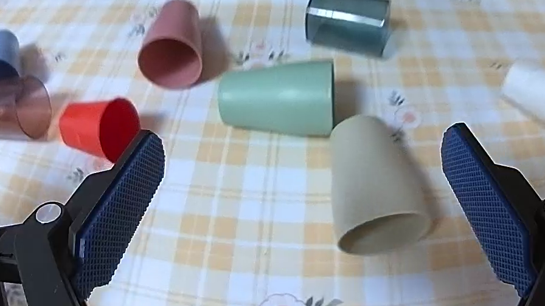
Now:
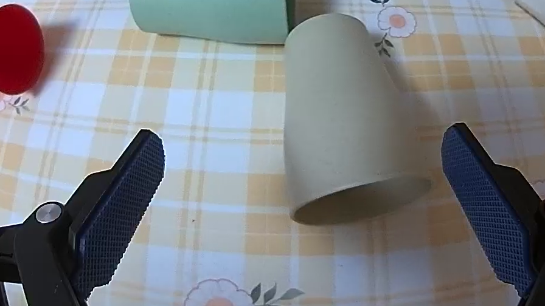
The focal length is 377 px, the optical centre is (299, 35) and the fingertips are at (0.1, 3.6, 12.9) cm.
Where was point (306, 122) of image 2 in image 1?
[346, 184]
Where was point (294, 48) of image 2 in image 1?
[336, 138]
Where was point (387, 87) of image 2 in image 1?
[400, 162]
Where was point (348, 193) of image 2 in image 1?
[375, 226]
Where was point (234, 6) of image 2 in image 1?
[295, 110]
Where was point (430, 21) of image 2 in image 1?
[433, 116]
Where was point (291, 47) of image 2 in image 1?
[334, 137]
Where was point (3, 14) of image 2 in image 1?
[115, 105]
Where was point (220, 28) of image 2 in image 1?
[285, 125]
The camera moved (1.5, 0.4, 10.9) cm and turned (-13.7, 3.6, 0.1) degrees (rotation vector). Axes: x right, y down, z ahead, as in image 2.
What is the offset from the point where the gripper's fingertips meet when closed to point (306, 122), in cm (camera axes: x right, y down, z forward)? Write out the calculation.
Match in image 1: (346, 184)
Lens distortion: too large to triangulate
Estimated depth ≈ 17.4 cm
Right of the camera = (x − centre x) × depth / focal length = (306 − 299) × 17.4 / 377 = 0.3 cm
Down from the camera = (y − centre y) × depth / focal length = (122 − 35) × 17.4 / 377 = 4.0 cm
From the fingertips = (right, down, depth) − fingertips = (0.3, 4.0, 17.4) − (0.1, 3.6, 12.9) = (0.2, 0.4, 4.5) cm
Would the fingertips close on that exact spot? no
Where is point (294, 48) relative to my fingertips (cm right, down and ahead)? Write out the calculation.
Match in image 1: (336, 138)
Lens distortion: too large to triangulate
Estimated depth ≈ 21.2 cm
Right of the camera = (x − centre x) × depth / focal length = (294 − 299) × 21.2 / 377 = -0.3 cm
Down from the camera = (y − centre y) × depth / focal length = (48 − 35) × 21.2 / 377 = 0.7 cm
From the fingertips = (right, down, depth) − fingertips = (-0.3, 0.7, 21.2) − (0.1, 3.6, 12.9) = (-0.4, -2.9, 8.3) cm
Would the fingertips close on that exact spot? no
